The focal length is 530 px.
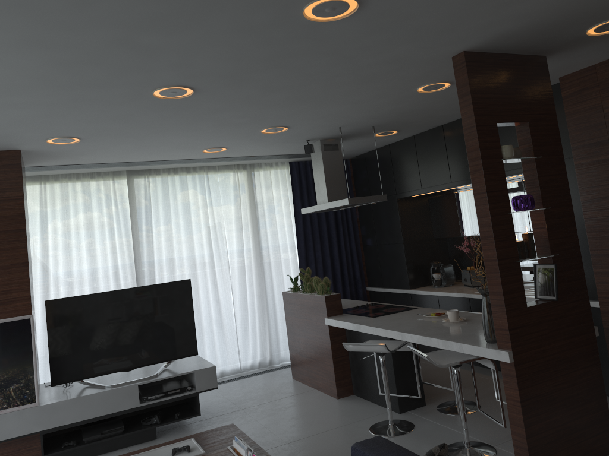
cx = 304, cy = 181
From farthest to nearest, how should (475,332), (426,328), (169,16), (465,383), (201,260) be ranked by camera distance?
(201,260) → (465,383) → (426,328) → (475,332) → (169,16)

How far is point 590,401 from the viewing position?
322 cm

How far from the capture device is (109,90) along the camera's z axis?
3.11m

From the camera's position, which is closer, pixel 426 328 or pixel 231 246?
pixel 426 328

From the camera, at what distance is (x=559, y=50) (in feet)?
11.2

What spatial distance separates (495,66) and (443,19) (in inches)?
31.7

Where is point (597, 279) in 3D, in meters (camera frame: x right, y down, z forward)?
(2.23, 0.75, 3.99)

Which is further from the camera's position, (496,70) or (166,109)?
(166,109)

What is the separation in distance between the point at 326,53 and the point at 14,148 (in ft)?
9.39

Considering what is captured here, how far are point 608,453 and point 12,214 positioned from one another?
15.0 ft

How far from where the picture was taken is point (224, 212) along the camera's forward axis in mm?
6554

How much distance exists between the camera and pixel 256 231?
666 cm

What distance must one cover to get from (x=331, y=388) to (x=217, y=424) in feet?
3.62

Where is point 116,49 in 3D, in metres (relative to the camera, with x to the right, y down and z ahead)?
(-0.90, -0.63, 2.51)

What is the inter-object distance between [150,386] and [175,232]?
196 cm

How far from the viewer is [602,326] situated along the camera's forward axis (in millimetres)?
4137

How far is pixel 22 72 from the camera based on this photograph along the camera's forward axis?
2659 millimetres

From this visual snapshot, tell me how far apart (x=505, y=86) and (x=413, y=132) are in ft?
8.52

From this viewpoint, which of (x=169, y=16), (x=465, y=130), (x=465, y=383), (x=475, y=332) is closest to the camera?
(x=169, y=16)

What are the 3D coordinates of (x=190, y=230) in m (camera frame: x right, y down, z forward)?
(-1.37, 0.59, 6.28)

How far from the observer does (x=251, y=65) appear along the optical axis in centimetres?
297

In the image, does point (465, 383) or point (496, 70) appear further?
point (465, 383)

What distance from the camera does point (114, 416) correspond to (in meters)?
4.30
